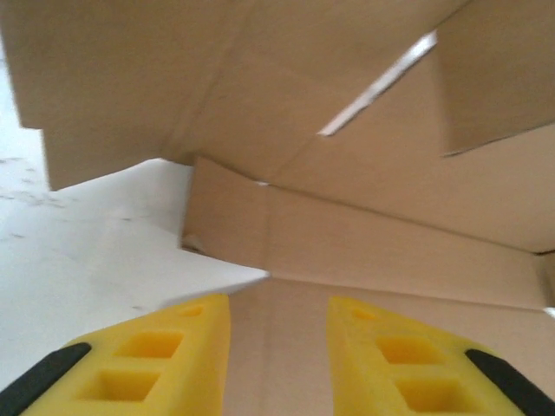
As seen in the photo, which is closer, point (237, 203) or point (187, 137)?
point (187, 137)

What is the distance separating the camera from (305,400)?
6.54 inches

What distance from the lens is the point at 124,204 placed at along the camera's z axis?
0.150 m

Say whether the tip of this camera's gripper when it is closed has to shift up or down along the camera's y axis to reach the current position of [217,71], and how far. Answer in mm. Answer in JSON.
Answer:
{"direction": "up", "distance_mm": 74}

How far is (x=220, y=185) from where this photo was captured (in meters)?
0.173

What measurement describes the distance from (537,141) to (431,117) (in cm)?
5.6

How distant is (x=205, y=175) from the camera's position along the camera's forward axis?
0.554ft

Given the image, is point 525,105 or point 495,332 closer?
point 525,105

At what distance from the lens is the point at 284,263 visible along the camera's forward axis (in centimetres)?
18.1

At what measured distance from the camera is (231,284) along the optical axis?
0.537 feet

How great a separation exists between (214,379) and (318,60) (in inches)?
3.84

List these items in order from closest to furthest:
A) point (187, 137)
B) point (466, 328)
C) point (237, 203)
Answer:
point (187, 137) → point (237, 203) → point (466, 328)

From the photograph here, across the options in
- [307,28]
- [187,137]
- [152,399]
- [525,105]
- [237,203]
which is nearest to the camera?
[152,399]

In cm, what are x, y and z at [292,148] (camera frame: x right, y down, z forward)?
(0.8, -2.7, 15.7)

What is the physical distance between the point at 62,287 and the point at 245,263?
3.09 inches

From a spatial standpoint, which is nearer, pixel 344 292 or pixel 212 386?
pixel 212 386

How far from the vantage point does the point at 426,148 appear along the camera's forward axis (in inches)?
6.18

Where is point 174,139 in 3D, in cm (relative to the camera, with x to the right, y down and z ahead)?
(-4.4, -2.9, 14.8)

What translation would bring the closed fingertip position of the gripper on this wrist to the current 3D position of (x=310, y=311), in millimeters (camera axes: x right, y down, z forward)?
(17, 26, 86)

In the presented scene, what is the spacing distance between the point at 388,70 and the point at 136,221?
0.389ft

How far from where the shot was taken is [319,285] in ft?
0.615

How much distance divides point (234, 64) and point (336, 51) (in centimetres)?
3.3

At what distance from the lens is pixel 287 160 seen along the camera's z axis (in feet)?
0.548

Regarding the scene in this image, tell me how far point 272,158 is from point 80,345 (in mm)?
119

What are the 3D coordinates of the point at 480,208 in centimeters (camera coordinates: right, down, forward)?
(13.1, 0.1, 21.6)

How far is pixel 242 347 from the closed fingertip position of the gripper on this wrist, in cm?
7.5

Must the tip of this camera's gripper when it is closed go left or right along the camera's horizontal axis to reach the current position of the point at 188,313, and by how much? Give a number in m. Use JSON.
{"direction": "left", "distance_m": 0.022}
